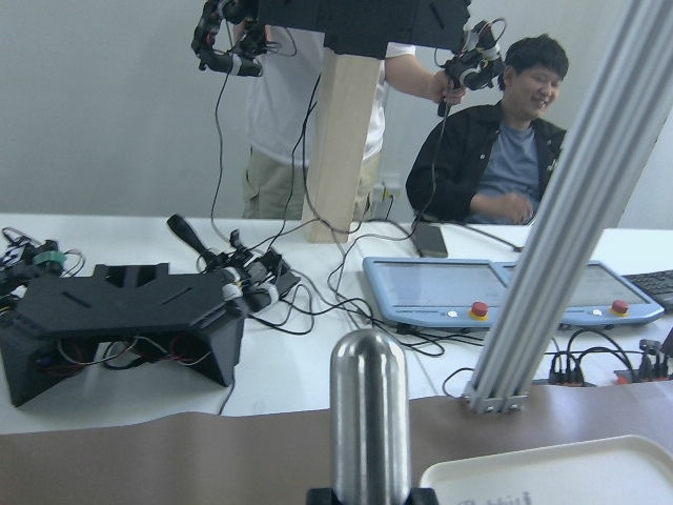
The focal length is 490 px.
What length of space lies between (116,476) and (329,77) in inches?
30.26

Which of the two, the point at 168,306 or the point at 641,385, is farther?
the point at 641,385

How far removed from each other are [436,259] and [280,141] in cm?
49.0

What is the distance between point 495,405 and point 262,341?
1.317ft

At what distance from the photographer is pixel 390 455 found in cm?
13.4

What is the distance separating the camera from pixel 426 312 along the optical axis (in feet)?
2.909

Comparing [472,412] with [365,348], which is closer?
[365,348]

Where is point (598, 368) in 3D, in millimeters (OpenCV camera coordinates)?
(452, 196, 844)

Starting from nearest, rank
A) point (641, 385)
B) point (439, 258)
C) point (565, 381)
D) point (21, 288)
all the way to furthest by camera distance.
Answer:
1. point (641, 385)
2. point (565, 381)
3. point (21, 288)
4. point (439, 258)

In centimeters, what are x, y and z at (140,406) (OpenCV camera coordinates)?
(-26.7, 20.5, 66.4)

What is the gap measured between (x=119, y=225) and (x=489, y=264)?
2.704ft

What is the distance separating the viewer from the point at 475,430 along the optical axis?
56.3cm

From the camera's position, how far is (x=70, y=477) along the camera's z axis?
1.437ft

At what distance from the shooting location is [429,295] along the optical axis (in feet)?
3.101

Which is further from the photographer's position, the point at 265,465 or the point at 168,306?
the point at 168,306

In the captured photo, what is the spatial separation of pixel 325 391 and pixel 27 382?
0.398 m

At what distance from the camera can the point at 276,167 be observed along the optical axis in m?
1.271

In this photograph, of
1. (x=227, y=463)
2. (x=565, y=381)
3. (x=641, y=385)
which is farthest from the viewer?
(x=565, y=381)

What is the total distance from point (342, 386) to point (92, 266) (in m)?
0.915

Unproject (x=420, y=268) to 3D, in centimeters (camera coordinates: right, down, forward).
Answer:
(17.5, 2.8, 103.2)

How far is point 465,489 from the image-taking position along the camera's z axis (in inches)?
19.23

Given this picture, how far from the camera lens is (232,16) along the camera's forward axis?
2.786ft

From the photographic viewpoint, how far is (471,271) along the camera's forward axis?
105.7 cm
